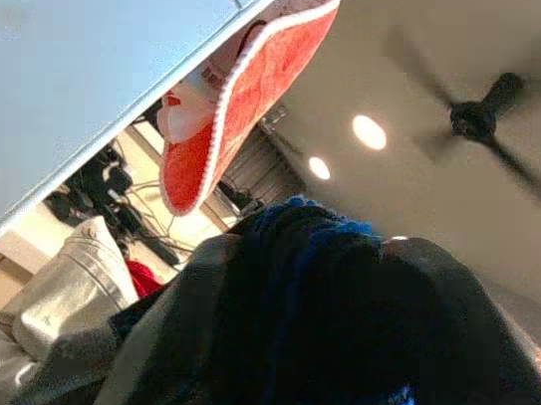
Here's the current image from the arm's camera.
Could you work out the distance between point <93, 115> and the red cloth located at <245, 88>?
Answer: 171 millimetres
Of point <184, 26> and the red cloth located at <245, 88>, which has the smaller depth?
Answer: Point <184, 26>
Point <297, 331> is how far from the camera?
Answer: 83 millimetres
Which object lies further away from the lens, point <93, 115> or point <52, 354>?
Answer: Point <93, 115>
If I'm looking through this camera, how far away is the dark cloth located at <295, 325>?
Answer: 83 millimetres
